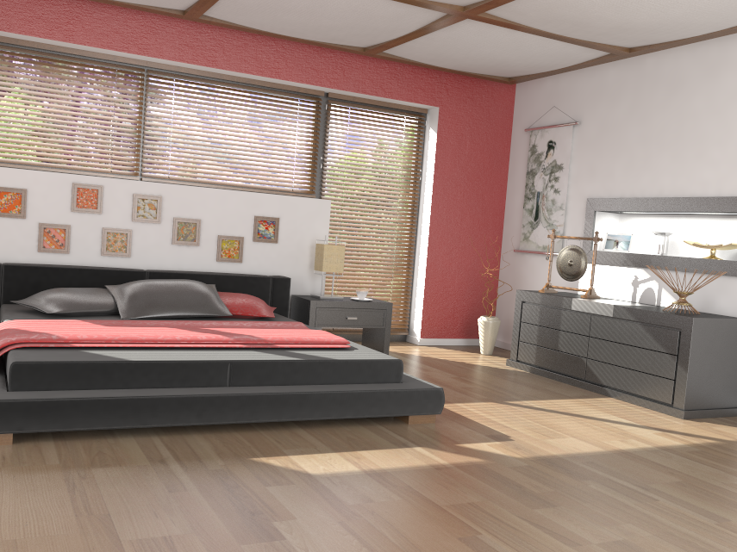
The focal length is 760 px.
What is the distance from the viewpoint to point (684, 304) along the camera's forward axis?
4.78m

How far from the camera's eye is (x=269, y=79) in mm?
6073

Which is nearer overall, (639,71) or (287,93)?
(639,71)

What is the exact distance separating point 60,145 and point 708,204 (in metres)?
4.53

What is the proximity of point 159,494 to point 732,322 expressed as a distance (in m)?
3.58

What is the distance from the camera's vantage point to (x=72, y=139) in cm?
563

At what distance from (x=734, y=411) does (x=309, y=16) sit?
3.66 metres

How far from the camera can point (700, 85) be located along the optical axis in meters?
5.19

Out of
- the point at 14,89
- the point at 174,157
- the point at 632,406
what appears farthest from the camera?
the point at 174,157

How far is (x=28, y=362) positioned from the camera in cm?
317

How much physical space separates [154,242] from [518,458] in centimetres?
333

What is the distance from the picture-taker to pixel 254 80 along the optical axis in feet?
20.0

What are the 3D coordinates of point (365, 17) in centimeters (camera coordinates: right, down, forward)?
(-2, -167, 497)

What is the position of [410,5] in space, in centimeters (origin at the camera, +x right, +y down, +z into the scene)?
(26, -167, 476)

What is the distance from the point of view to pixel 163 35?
562 centimetres

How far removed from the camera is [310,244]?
6154 millimetres

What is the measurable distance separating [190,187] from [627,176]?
327cm

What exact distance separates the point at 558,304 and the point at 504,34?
193 centimetres

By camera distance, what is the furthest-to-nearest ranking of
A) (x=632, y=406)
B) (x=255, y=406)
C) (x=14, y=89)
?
(x=14, y=89) → (x=632, y=406) → (x=255, y=406)

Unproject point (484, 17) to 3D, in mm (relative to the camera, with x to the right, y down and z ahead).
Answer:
(729, -1629, 4842)

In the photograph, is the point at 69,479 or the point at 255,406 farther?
the point at 255,406

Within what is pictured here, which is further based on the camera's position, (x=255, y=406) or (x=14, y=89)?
(x=14, y=89)

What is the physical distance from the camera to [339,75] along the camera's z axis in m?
6.26
